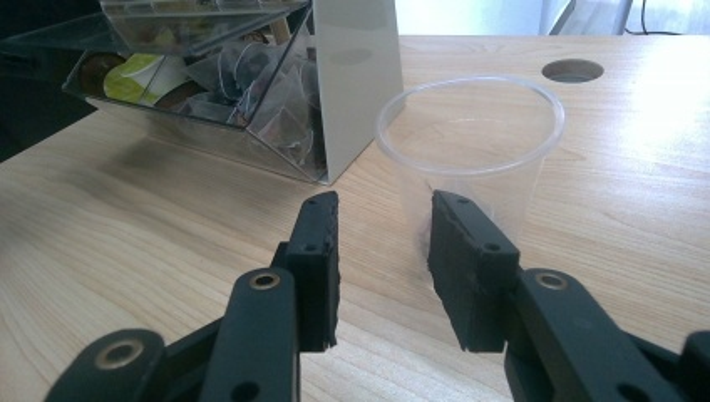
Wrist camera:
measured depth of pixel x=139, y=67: 29 cm
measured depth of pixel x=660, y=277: 17 cm
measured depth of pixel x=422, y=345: 17 cm
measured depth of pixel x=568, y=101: 30 cm
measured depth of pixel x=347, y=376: 17 cm
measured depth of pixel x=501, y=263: 7 cm
